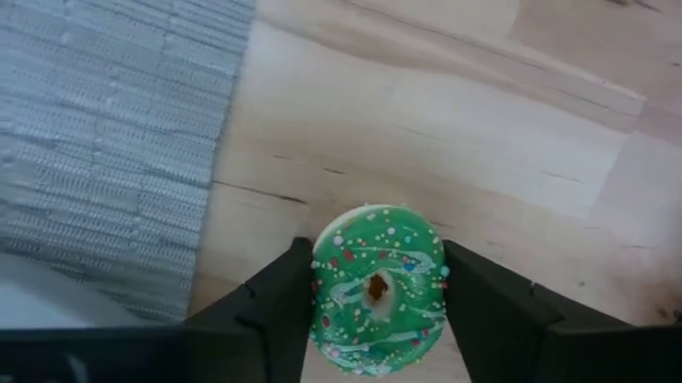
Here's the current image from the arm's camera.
Please give distance of the pale wooden desk seen at (481, 138) from the spot at (178, 152). I need it in inches.
The pale wooden desk seen at (481, 138) and the spot at (178, 152) are 3.7 inches apart.
Estimate the camera's range to the pale wooden desk seen at (481, 138). I need it in inches.
From where the picture was taken, the pale wooden desk seen at (481, 138) is about 4.3 inches away.
For this image, determine the depth of the spot at (286, 212). I need it in inches.
The spot at (286, 212) is at a depth of 4.3 inches.
The spot at (146, 132) to the spot at (62, 50), how far? I need it in inches.
A string stretched from the spot at (146, 132) to the spot at (62, 50) would measure 1.1 inches.
Check whether the spot at (140, 37) lies at a greater depth than the spot at (538, 176).
no
Depth to the spot at (256, 244), please. I need it in inches.
The distance between the lens and the spot at (256, 244) is 4.3 inches.
how far away is the spot at (178, 152) from the camera in this shot
I need it in inches.
The z-distance from the camera to the spot at (178, 152) is 4.0 inches.
